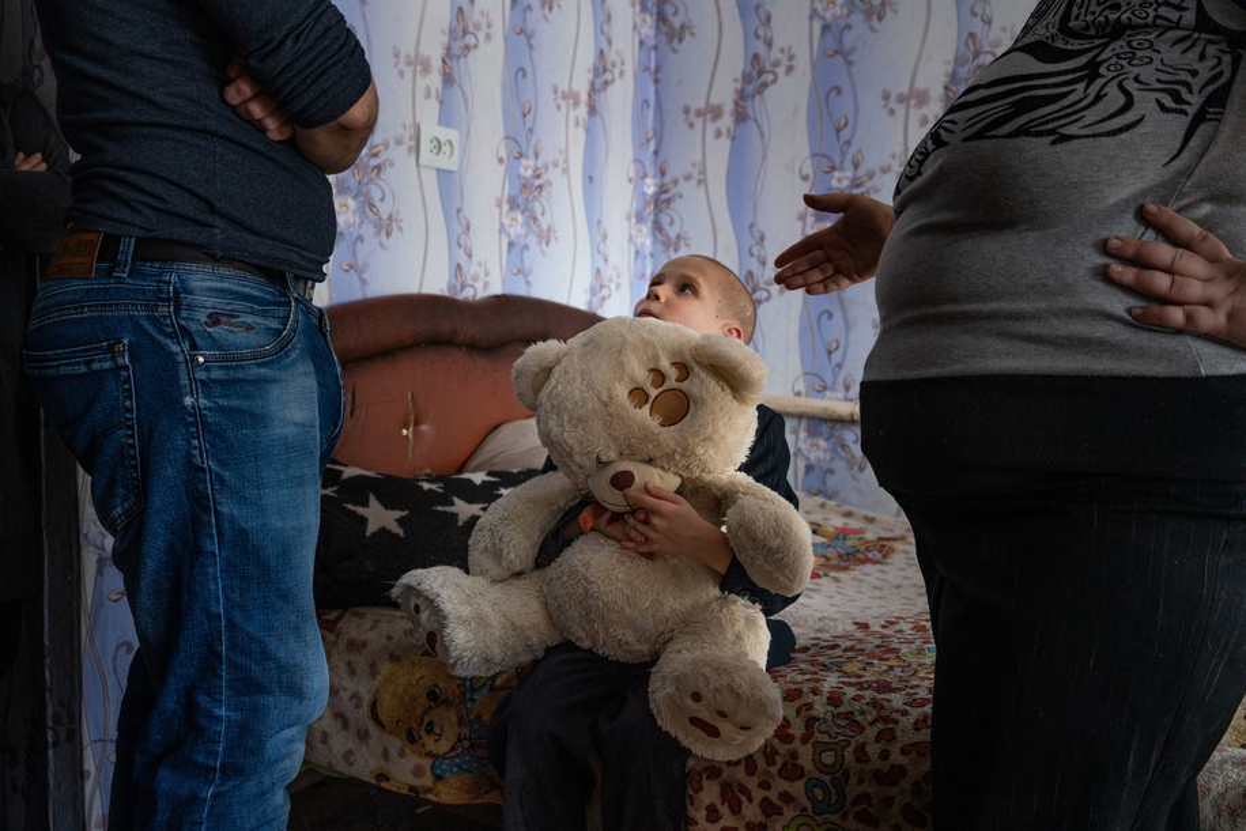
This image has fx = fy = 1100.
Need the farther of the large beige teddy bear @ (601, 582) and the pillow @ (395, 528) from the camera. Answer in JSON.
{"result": "pillow"}
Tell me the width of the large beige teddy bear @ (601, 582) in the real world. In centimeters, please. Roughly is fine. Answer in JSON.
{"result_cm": 50}
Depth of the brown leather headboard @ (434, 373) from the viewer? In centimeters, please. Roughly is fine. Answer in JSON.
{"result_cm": 226}
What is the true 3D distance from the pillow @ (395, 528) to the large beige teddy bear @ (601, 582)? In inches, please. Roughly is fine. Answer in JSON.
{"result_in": 20}
